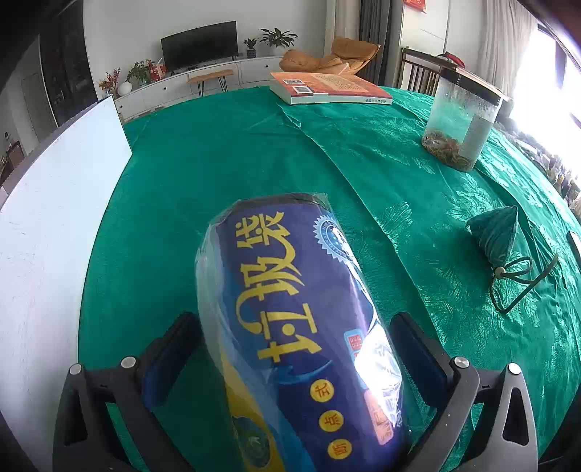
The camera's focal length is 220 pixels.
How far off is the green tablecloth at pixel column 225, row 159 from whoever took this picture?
21 centimetres
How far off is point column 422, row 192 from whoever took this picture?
18 centimetres
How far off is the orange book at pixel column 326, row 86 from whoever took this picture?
32 centimetres
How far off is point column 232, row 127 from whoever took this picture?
26 centimetres
